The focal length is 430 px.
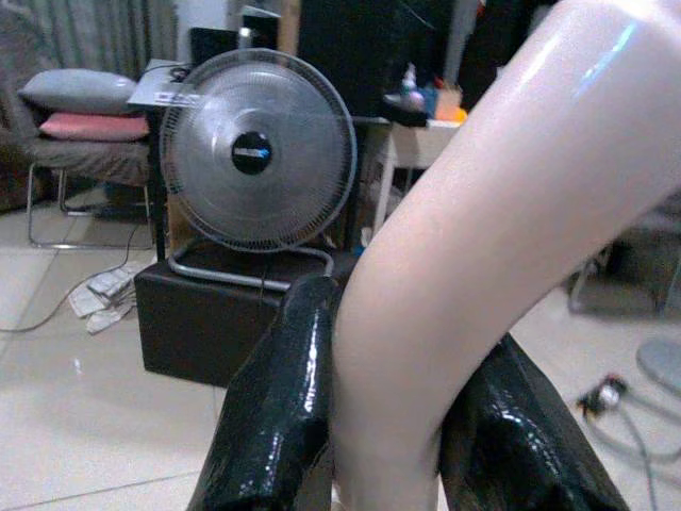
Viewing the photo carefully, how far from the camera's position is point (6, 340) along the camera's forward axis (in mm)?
1173

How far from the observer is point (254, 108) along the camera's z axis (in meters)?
0.935

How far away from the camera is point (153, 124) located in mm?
1023

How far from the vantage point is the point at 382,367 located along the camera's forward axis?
6.2 cm

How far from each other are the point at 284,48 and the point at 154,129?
40.3 cm

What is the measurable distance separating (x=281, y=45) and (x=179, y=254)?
631 mm

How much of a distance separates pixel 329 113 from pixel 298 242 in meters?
0.293

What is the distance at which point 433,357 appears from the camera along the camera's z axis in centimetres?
6.0

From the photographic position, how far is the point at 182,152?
0.944 m

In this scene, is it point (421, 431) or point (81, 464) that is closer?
point (421, 431)

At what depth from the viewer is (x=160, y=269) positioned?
40.34 inches

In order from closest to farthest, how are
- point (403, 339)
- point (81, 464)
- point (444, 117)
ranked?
point (403, 339) → point (81, 464) → point (444, 117)

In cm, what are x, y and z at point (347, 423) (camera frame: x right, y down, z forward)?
(0.1, 2.7, 6.8)

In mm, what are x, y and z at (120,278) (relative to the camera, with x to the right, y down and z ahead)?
(-687, 89, 1341)

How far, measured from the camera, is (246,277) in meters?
1.002

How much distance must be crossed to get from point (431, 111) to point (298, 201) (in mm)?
561

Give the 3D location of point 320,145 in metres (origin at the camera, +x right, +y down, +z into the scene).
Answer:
(-0.045, -0.228, 0.944)

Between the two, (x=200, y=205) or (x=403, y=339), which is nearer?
(x=403, y=339)

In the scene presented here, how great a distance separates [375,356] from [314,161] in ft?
2.989

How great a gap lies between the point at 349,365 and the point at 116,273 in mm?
1497

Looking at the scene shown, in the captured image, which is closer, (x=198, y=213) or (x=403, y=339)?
(x=403, y=339)

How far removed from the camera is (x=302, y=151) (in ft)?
3.092

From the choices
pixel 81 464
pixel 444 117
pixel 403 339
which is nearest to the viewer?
pixel 403 339
